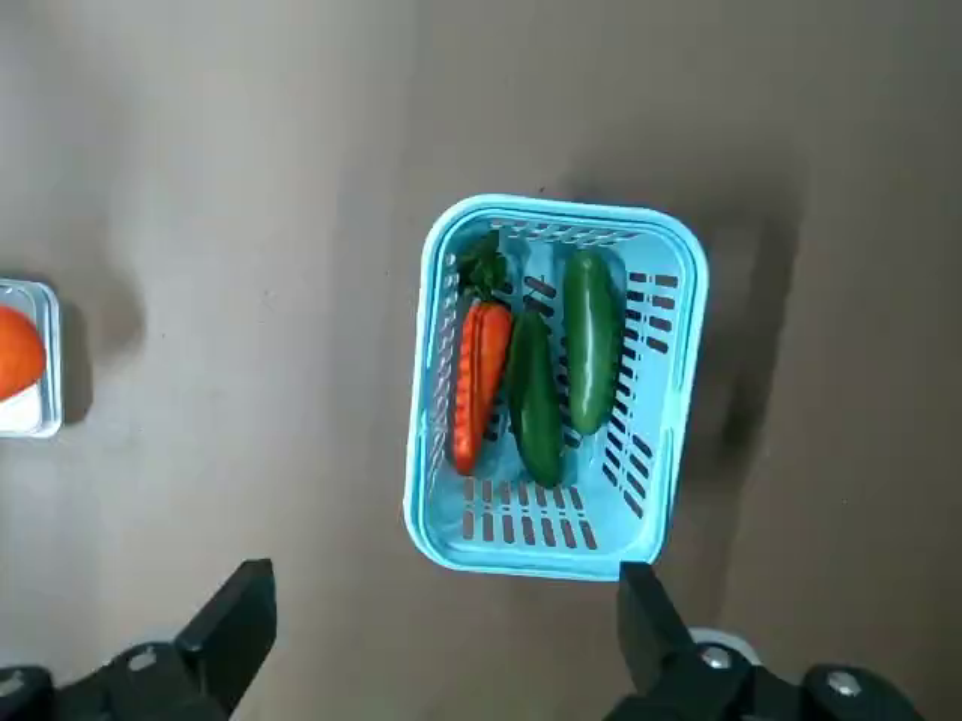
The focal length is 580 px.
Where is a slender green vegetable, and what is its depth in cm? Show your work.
Pixel: (592, 308)
Edge pixels: (592, 250), (592, 433)
Span in the image = 433 - 250 = 183 px
Physical span ≈ 16.6 cm
Depth = focal length · physical span / span in the image = 580 · 16.6 / 183 = 52.6 cm
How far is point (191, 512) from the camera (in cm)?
58.7
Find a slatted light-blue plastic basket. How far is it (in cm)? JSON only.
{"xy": [492, 521], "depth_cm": 48.6}
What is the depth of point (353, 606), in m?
0.61
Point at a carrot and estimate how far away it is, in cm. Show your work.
Pixel: (486, 334)
Edge pixels: (458, 470), (492, 302)
Span in the image = √((492 - 458)² + (470 - 302)²) = 171 px
Physical span ≈ 16.3 cm
Depth = focal length · physical span / span in the image = 580 · 16.3 / 171 = 55.3 cm
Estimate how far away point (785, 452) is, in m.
0.59
